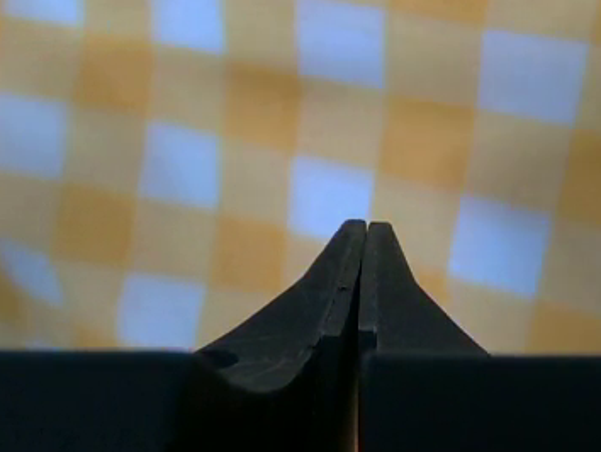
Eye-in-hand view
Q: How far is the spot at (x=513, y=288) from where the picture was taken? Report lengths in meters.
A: 0.178 m
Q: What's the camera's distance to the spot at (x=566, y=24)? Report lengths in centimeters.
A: 14.8 cm
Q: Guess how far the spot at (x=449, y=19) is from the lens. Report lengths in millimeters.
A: 159 mm
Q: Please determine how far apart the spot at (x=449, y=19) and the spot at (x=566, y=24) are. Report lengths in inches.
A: 1.1 in
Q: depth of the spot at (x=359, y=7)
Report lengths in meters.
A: 0.167 m
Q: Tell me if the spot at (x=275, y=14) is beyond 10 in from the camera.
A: no
